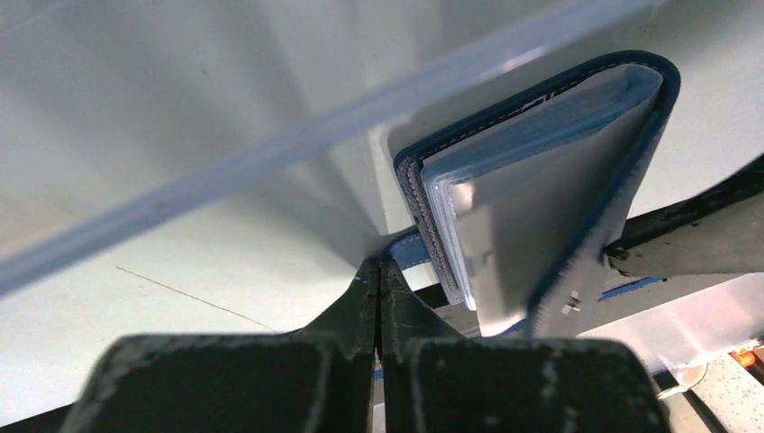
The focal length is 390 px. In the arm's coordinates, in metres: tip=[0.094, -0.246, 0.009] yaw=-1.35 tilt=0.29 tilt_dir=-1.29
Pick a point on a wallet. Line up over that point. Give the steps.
Wallet: at (521, 179)
Where the gripper would land: (379, 263)
Offset right in the image ≈ 0.033 m
Offset up in the image ≈ 0.055 m
Image right, in the arm's axes = (cos(yaw), sin(yaw)) = (cos(-1.35), sin(-1.35)) = (0.219, -0.976)
Image up, in the arm's axes = (-sin(yaw), cos(yaw)) = (0.976, 0.219)
Move = offset right × image right + offset up × image up = 0.033 × (0.219, -0.976) + 0.055 × (0.976, 0.219) = (0.061, -0.020) m
Target = tip + move = (0.094, -0.246) + (0.061, -0.020) = (0.155, -0.266) m
Length of the move = √(0.061² + (-0.020)²) = 0.064 m
Already lined up (within 0.02 m)? 0.064 ≥ 0.02, so no
